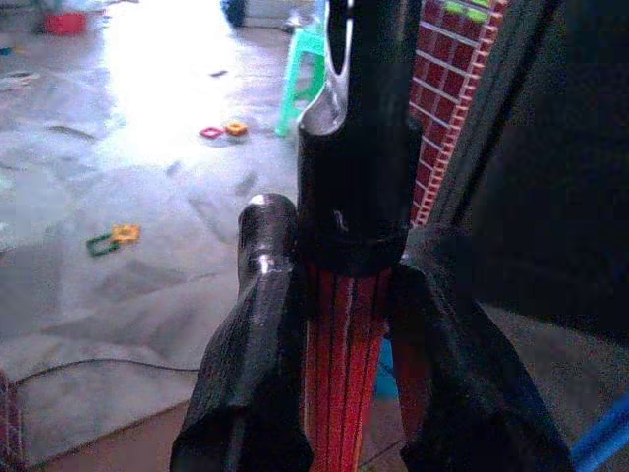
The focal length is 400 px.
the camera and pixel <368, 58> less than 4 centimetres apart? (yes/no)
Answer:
No.
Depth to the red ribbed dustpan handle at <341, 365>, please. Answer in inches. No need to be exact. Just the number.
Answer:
4
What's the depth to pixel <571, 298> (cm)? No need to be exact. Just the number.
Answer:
97
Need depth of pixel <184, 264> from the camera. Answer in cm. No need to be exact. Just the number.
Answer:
104
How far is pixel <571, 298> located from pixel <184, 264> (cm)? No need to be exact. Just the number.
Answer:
97
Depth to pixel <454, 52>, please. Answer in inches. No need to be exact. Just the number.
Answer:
28
